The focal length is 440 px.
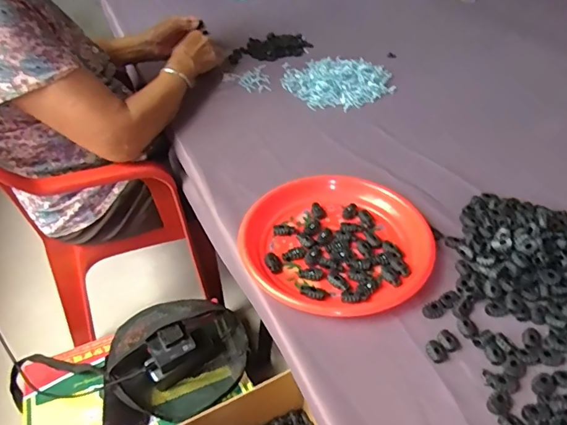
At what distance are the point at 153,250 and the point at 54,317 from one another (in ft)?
1.77

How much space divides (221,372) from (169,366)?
0.377 feet

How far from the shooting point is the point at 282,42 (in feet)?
3.44

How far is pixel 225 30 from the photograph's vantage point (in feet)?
4.01

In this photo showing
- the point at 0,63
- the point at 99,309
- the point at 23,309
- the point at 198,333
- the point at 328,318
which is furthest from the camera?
the point at 23,309

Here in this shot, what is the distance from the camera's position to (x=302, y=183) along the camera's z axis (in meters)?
0.62

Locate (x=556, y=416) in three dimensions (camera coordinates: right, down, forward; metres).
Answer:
(0.241, 0.180, 0.392)

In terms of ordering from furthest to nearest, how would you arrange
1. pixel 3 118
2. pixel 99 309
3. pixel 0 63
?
pixel 99 309
pixel 3 118
pixel 0 63

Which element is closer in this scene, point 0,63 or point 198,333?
point 0,63

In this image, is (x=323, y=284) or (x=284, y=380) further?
(x=284, y=380)

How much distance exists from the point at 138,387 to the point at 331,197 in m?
0.56

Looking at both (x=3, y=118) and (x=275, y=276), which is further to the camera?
(x=3, y=118)

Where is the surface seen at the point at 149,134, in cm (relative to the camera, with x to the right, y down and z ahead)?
(-22.4, -13.0, 74.7)

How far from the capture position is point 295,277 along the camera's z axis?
525 mm

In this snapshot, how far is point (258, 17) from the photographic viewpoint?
1269 millimetres

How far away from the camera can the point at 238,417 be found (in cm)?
83.7

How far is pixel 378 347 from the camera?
0.45m

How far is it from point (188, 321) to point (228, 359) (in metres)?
0.12

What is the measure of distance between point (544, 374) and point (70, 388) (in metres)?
0.87

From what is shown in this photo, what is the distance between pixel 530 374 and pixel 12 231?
165.7 cm

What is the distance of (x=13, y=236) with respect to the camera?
1.57 meters

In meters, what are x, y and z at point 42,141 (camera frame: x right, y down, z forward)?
(-0.411, -0.122, 0.758)

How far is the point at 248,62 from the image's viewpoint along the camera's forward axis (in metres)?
0.99
